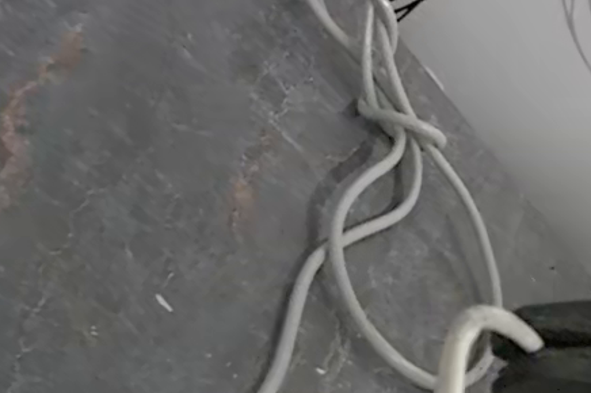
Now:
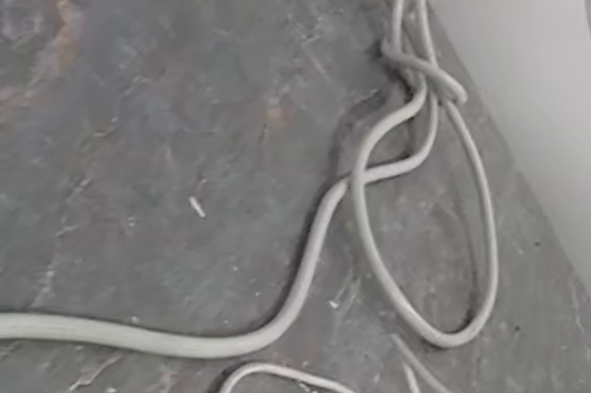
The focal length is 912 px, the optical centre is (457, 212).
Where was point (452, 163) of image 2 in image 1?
[444, 204]
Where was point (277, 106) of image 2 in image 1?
[245, 187]
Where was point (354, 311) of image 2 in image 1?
[345, 373]
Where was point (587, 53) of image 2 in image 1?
[578, 68]
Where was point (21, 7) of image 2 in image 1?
out of view
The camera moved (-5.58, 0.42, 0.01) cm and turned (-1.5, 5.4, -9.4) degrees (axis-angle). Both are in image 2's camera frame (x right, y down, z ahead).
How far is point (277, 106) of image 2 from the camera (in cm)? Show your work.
Same point in image 1: (245, 187)
Lens distortion: small, but non-square pixels can throw off triangulation
Depth: about 44.4 cm
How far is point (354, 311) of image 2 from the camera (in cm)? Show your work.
Same point in image 1: (345, 373)
Lens distortion: small, but non-square pixels can throw off triangulation
Depth: about 43.2 cm
